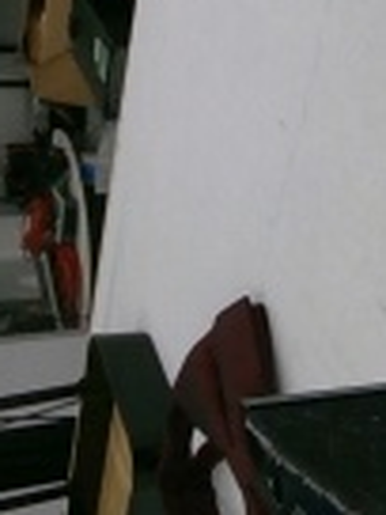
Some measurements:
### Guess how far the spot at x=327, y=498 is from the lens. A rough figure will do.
3 inches

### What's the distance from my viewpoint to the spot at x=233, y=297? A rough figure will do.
14 inches

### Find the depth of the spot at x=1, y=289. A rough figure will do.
115 inches

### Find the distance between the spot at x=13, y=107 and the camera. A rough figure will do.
128 inches

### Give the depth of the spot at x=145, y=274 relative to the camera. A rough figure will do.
18 inches

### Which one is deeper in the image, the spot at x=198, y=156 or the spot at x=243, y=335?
The spot at x=198, y=156

